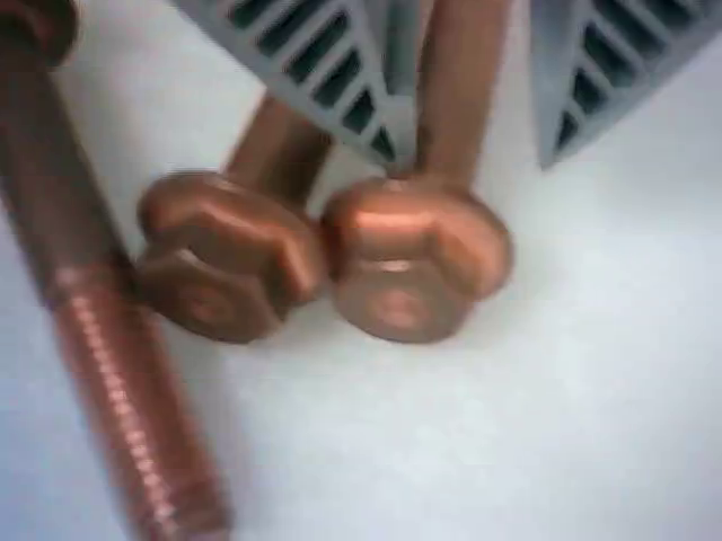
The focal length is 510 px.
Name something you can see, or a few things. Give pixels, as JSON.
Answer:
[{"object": "long threaded bolt", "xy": [102, 338]}, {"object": "short copper bolt", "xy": [411, 265]}]

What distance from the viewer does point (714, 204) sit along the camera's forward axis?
0.437ft
